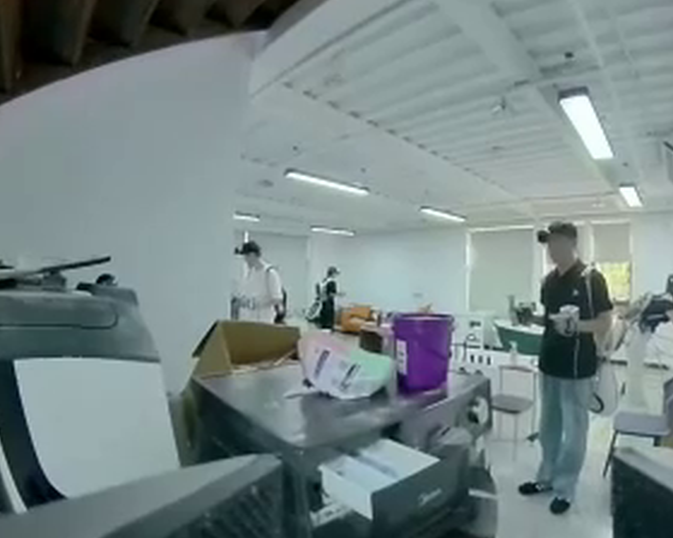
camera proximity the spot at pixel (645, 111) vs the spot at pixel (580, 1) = The spot at pixel (580, 1)
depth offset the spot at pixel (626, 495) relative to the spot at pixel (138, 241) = -5 feet
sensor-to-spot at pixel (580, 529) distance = 4 feet
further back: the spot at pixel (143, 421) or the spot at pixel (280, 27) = The spot at pixel (280, 27)
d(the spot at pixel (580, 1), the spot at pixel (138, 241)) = 8 feet
